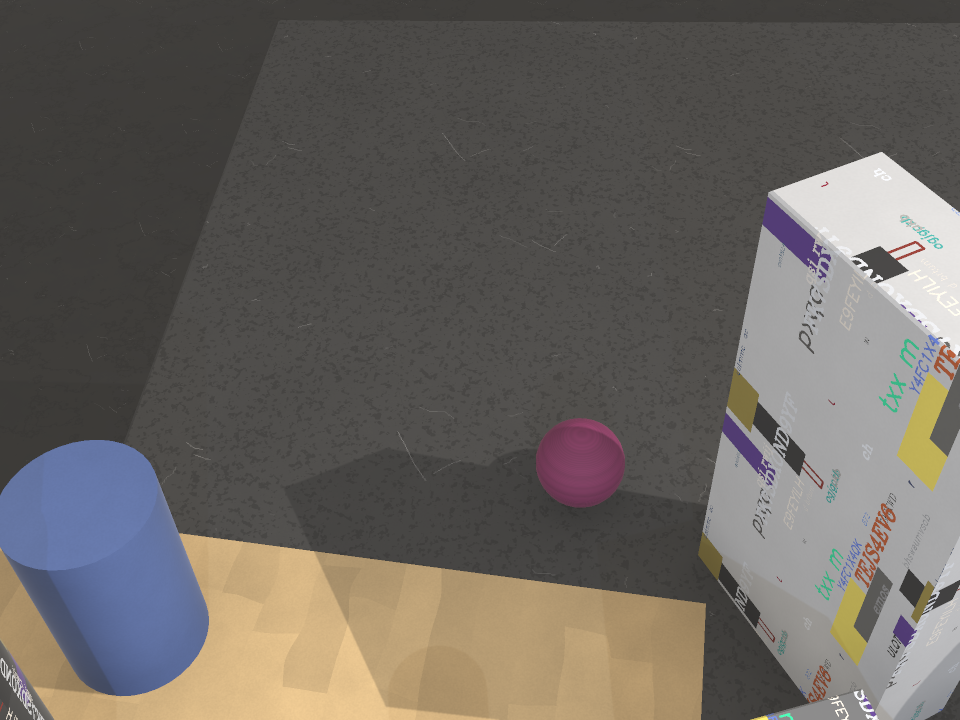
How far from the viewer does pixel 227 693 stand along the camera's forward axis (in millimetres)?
412

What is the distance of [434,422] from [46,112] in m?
1.891

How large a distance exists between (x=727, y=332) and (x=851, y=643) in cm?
20.3

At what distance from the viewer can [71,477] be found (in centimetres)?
37.8

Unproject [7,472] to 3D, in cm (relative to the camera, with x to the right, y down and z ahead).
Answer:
(-64.6, 15.4, 152.5)

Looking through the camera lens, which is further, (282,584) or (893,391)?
(282,584)

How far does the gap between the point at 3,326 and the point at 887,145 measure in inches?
57.55

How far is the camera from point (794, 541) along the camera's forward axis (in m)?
0.372

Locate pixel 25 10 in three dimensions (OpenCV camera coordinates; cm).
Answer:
(-98.3, -75.6, 241.3)

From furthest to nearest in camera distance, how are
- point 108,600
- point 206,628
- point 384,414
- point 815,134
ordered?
point 815,134
point 384,414
point 206,628
point 108,600

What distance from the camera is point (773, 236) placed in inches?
12.66

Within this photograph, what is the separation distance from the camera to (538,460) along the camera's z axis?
45.4 cm

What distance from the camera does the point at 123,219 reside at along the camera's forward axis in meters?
1.901

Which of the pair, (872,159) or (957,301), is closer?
(957,301)

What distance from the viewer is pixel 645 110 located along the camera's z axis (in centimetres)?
66.6

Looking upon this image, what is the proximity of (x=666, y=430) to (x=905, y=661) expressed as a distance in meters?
0.171

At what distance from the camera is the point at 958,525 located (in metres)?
0.290
